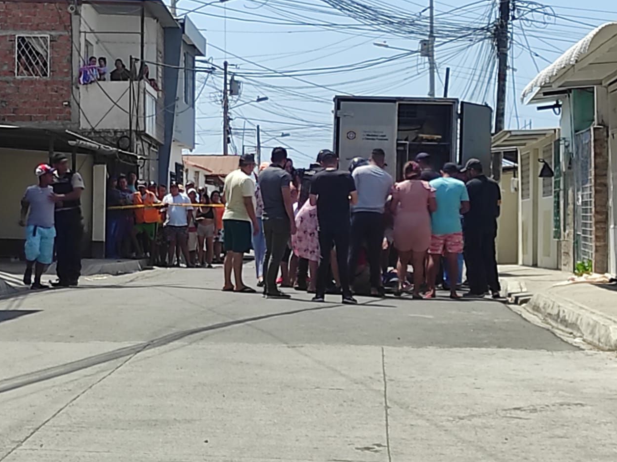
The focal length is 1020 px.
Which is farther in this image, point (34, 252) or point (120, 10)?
point (120, 10)

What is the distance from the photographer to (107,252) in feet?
73.3

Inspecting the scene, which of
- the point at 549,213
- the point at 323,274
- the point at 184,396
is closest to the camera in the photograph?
the point at 184,396

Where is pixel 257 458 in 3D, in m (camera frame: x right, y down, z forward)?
(-0.27, 1.20, 5.37)

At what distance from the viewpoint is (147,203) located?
2162 cm

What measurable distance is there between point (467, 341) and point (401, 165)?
28.9ft

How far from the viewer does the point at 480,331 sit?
1024cm

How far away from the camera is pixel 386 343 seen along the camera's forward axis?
9.12 metres

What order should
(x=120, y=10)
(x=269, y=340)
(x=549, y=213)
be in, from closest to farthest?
(x=269, y=340) < (x=549, y=213) < (x=120, y=10)

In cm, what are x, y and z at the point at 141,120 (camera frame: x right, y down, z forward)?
(-476, -316, 2892)

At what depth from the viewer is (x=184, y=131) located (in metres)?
37.6

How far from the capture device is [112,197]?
2162 centimetres

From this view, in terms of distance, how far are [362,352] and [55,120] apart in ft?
68.6

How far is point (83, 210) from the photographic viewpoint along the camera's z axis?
907 inches

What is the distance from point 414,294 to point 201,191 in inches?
444

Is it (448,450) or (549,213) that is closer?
(448,450)

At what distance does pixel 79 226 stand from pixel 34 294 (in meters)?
1.49

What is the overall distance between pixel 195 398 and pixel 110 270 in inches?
503

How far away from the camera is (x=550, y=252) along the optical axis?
73.7 ft

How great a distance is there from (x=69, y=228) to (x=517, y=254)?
16655 millimetres

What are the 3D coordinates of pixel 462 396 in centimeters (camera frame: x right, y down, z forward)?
(106, 113, 699)

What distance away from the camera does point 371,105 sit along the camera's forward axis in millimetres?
17641

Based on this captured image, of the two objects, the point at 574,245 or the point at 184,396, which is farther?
the point at 574,245
